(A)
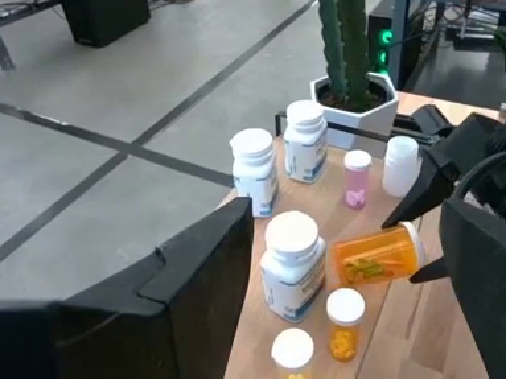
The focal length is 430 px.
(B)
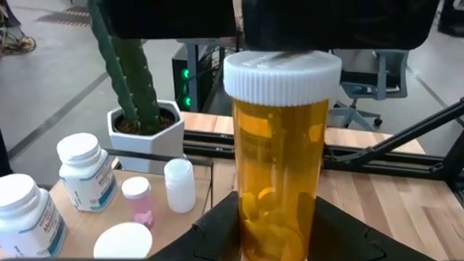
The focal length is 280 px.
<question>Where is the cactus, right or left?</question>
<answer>Left</answer>
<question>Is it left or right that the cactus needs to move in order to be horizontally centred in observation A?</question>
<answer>Left</answer>
